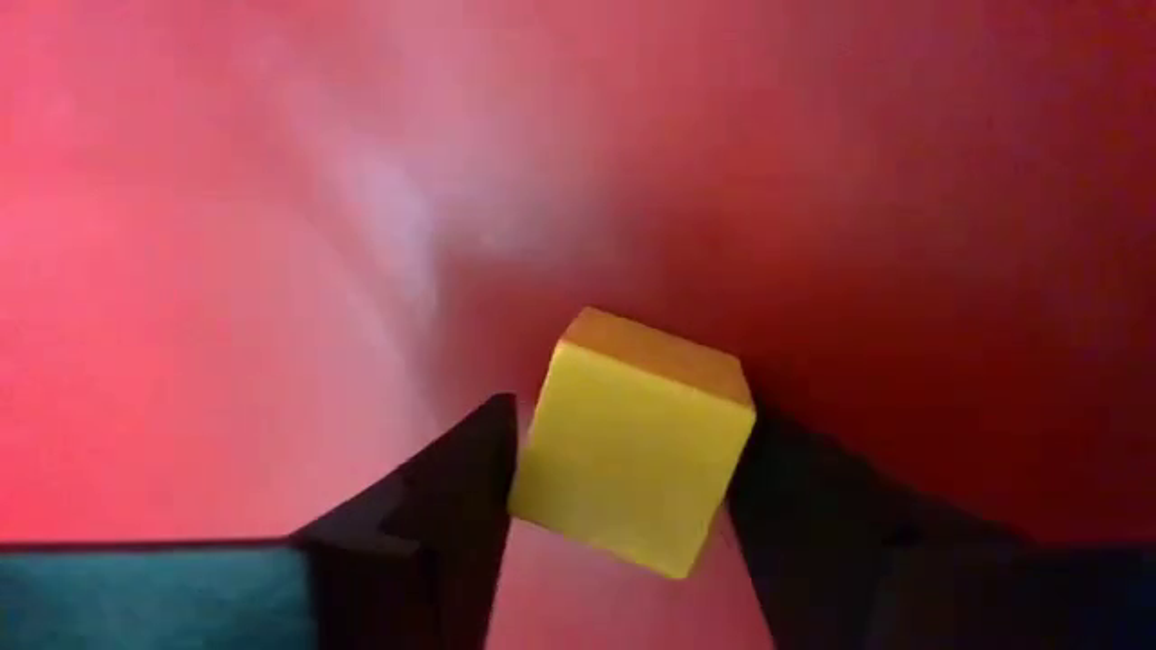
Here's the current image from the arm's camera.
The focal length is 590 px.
Input: How wide does the small yellow block at (643,416) measure? [cm] A rough figure will do.
Output: 3 cm
